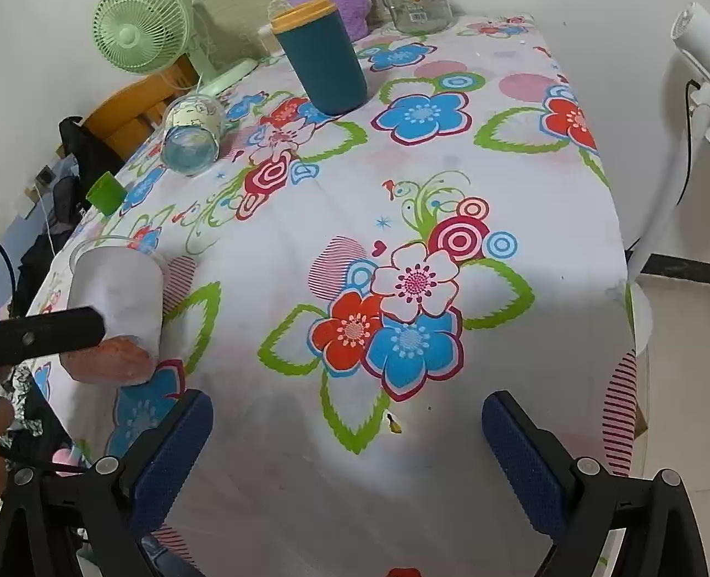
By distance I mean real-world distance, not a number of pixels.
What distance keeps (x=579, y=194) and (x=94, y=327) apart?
251 mm

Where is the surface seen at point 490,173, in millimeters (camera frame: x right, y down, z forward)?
(79, -67, 179)

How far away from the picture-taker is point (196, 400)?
98 millimetres

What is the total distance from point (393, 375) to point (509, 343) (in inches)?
1.93

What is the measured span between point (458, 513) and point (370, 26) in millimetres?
630

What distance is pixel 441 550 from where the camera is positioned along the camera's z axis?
0.089 meters

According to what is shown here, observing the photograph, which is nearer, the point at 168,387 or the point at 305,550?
the point at 305,550

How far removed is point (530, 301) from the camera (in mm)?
130

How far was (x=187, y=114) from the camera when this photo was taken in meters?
0.283

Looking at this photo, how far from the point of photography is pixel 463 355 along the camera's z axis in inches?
5.05

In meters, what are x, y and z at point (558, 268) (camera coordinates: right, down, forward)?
(0.092, -0.009, 0.133)

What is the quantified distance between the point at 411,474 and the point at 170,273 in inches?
8.63

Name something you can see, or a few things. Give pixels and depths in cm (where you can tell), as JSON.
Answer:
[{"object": "green fan", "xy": [140, 27]}, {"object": "tablecloth", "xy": [514, 154], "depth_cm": 18.2}]

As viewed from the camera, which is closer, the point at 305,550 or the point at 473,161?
the point at 305,550

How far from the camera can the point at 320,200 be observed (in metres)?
0.214

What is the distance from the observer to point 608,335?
109 mm

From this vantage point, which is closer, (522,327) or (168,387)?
(522,327)

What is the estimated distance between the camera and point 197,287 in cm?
21.0
